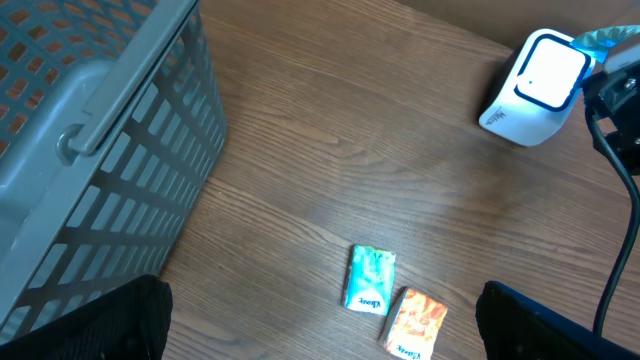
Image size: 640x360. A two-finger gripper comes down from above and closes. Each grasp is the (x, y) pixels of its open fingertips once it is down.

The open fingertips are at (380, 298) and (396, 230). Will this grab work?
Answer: No

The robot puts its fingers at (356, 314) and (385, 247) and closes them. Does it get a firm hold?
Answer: Yes

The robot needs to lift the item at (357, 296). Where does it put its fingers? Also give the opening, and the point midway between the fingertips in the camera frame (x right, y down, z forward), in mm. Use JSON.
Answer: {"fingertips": [[339, 272], [397, 284]], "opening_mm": 73, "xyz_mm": [59, 121, 405]}

